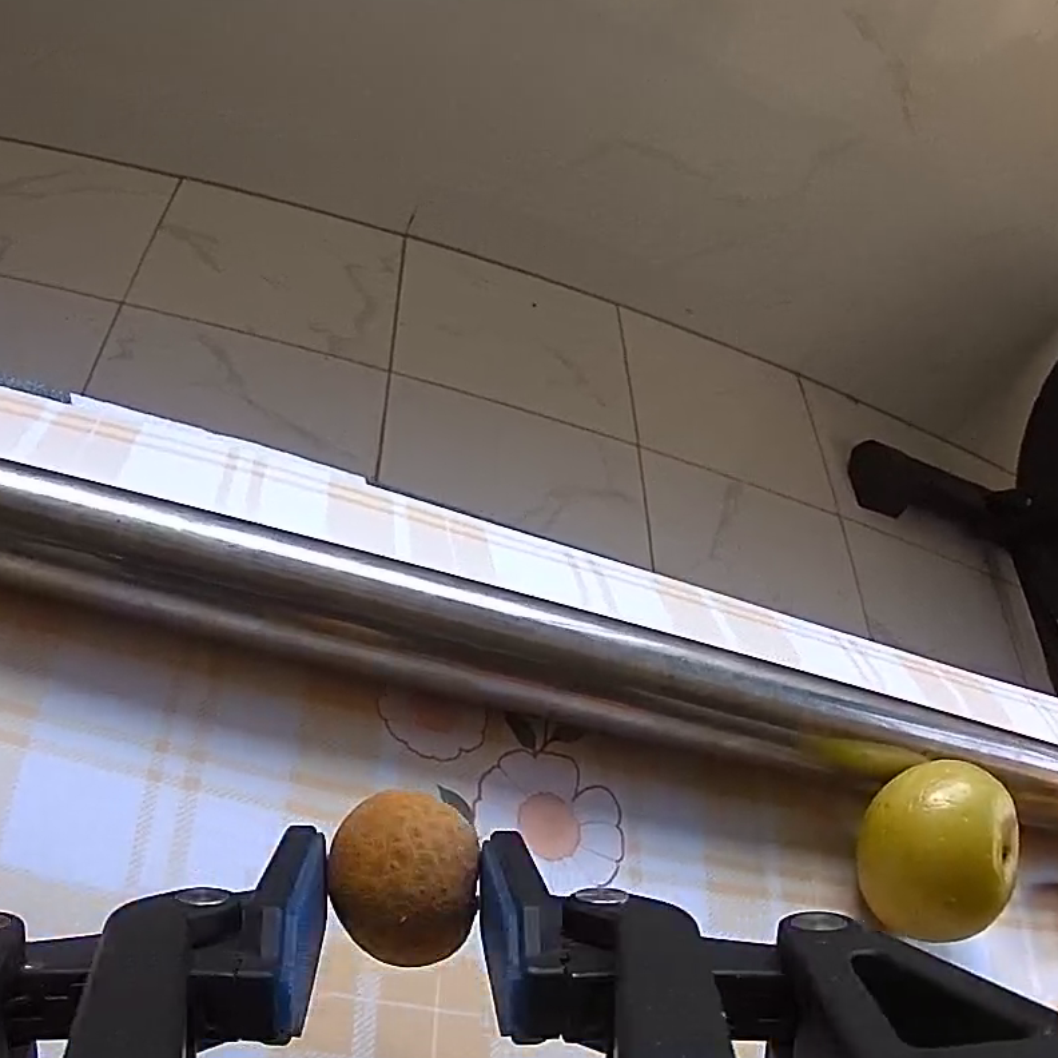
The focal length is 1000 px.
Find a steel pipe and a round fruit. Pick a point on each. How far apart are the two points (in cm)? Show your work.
Steel pipe: pixel (148, 549), depth ≈ 21.1 cm
Round fruit: pixel (405, 879), depth ≈ 13.4 cm
Offset in the image plane ≈ 7.5 cm
Depth offset = 21.1 - 13.4 = 7.7 cm
Total distance = √(offset in the image plane² + depth offset²) = √(7.5² + 7.7²) = 10.7 cm
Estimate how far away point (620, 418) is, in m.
1.144
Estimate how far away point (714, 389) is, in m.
1.241
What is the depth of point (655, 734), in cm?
23.8
